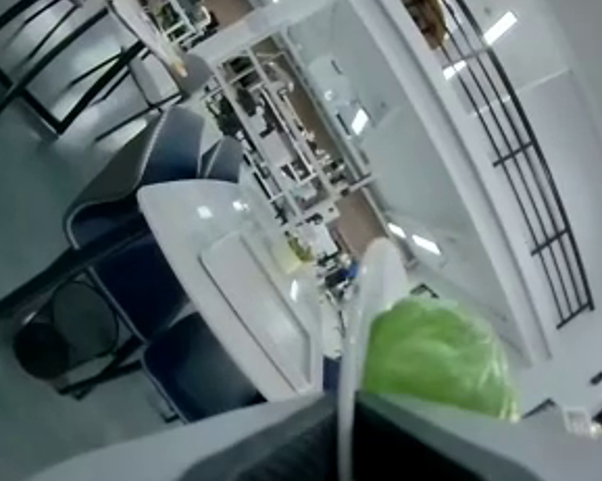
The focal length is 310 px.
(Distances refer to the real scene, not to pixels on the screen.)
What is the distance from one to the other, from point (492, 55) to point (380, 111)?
203.5cm

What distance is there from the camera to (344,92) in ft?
11.167

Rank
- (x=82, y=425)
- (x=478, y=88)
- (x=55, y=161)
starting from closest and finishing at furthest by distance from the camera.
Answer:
(x=82, y=425) < (x=55, y=161) < (x=478, y=88)

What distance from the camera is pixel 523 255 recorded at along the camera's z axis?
330.3 centimetres

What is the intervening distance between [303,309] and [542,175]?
13.099 ft

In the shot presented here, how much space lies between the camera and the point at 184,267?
0.575m

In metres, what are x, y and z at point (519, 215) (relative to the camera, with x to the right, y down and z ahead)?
(2.807, -0.330, 3.474)

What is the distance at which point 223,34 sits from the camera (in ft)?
10.447

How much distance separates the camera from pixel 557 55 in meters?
3.216

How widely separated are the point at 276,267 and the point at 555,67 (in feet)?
16.667

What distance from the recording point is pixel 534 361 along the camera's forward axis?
139.68 inches

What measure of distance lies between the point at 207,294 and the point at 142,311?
1.300ft

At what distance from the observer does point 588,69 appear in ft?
9.801

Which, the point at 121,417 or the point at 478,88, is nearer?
the point at 121,417

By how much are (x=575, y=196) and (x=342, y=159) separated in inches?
132.95

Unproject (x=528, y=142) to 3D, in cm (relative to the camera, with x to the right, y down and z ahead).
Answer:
(288.4, -128.2, 332.3)

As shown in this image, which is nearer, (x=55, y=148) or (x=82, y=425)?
(x=82, y=425)

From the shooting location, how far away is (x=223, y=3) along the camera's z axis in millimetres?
5950

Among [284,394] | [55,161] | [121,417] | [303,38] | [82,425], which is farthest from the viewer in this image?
[303,38]

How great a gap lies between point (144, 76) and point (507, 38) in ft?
16.982

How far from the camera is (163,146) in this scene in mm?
762

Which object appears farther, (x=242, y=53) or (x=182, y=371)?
(x=242, y=53)

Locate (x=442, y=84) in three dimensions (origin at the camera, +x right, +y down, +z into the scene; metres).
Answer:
(1.541, -1.759, 3.060)
